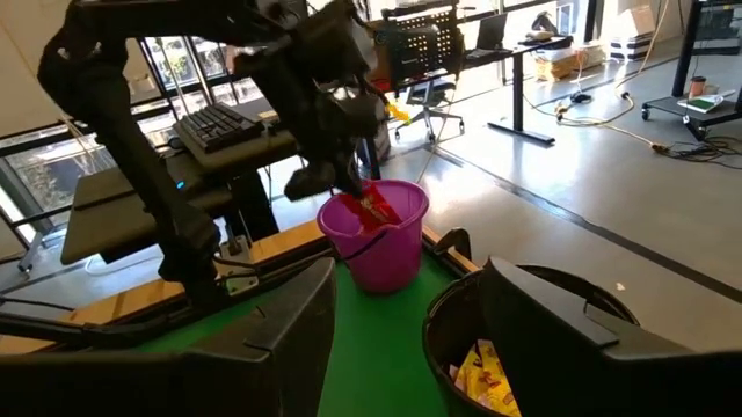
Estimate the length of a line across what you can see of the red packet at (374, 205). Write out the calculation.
True size ~ 4.3 cm
Edges: (359, 216), (384, 199)
Size in the image = sqrt((384 - 359)**2 + (216 - 199)**2) = 30 px
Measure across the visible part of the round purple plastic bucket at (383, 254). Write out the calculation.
True size ~ 14.3 cm
Edges: (343, 258), (428, 203)
Size in the image = sqrt((428 - 343)**2 + (258 - 203)**2) = 101 px
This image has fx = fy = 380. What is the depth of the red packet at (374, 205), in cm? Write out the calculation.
Distance = focal length * true size / size in the image = 380 * 4.3 / 30 = 54.5 cm
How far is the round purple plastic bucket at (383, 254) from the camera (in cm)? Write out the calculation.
Distance = focal length * true size / size in the image = 380 * 14.3 / 101 = 53.8 cm
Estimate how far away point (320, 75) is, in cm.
39.2
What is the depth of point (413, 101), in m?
3.497
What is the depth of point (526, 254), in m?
1.915
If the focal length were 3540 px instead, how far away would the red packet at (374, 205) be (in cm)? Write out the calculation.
Distance = focal length * true size / size in the image = 3540 * 4.3 / 30 = 507.4 cm
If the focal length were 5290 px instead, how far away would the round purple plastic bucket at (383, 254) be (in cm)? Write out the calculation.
Distance = focal length * true size / size in the image = 5290 * 14.3 / 101 = 749.0 cm
